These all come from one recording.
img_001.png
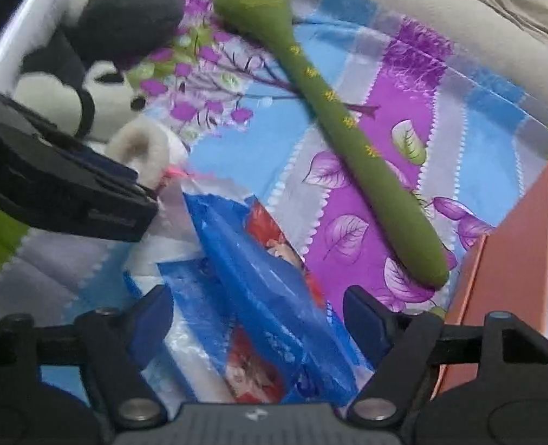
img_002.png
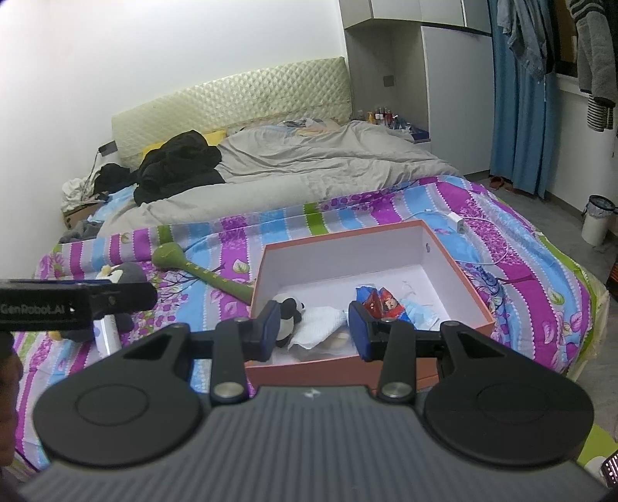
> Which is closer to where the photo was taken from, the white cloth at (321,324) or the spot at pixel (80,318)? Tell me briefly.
The spot at pixel (80,318).
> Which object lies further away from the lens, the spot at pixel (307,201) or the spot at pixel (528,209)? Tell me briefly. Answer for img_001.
It would be the spot at pixel (307,201).
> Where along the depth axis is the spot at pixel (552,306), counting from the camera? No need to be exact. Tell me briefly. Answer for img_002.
Roughly 413 millimeters.
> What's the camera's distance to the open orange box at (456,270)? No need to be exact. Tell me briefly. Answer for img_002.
It's about 435 millimeters away.
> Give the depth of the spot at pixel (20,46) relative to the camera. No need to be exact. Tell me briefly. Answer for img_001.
Close to 247 millimeters.
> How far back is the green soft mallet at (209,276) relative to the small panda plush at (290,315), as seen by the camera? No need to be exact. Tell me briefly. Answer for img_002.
Roughly 219 millimeters farther from the camera.
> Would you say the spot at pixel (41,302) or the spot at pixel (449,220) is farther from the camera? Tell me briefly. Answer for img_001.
the spot at pixel (449,220)
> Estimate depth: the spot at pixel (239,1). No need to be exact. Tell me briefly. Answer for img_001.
Maybe 437 millimeters.
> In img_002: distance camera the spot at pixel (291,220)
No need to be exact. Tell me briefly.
848 millimeters or so.
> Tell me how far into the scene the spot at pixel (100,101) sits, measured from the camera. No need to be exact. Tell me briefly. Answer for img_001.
It's roughly 273 millimeters from the lens.
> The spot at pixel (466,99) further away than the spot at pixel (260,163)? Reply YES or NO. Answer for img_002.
YES
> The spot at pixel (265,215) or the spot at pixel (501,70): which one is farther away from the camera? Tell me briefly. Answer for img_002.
The spot at pixel (501,70) is deeper.
